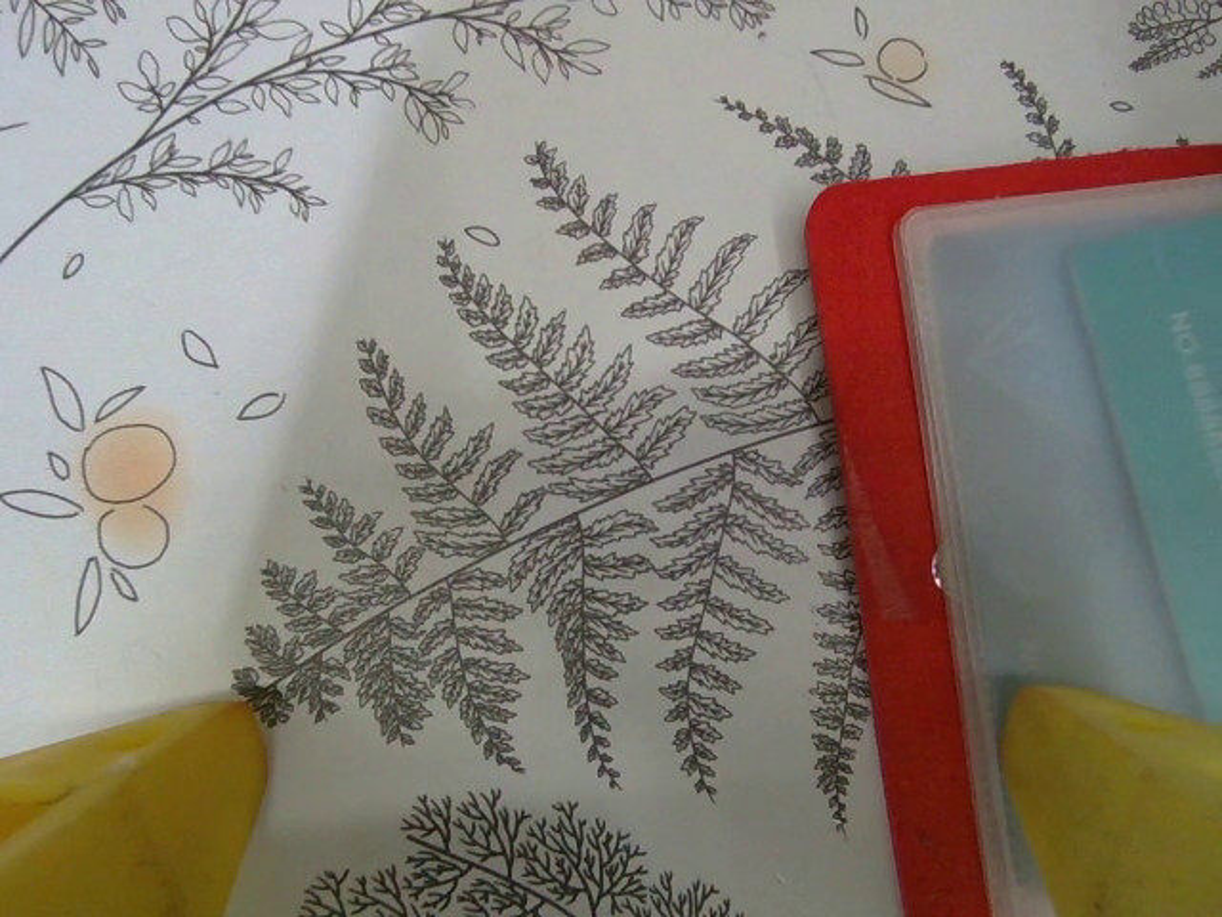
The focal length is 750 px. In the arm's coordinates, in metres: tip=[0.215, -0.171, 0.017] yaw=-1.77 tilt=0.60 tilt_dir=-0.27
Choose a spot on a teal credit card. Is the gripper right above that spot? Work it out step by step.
Teal credit card: at (1148, 285)
Where the gripper would land: (629, 723)
Gap right in the picture ~ 0.069 m
Gap up in the picture ~ 0.056 m
Picture right, in the arm's axes = (cos(yaw), sin(yaw)) = (cos(-1.77), sin(-1.77)) = (-0.198, -0.980)
Picture up, in the arm's axes = (-sin(yaw), cos(yaw)) = (0.980, -0.198)
Move = gap right * picture right + gap up * picture up = 0.069 * (-0.198, -0.980) + 0.056 * (0.980, -0.198) = (0.041, -0.079) m
New position = tip + move = (0.215, -0.171) + (0.041, -0.079) = (0.256, -0.250) m
Length of the move = sqrt(0.041**2 + (-0.079)**2) = 0.089 m
Lined up (within 0.02 m)? 0.089 >= 0.02, so no
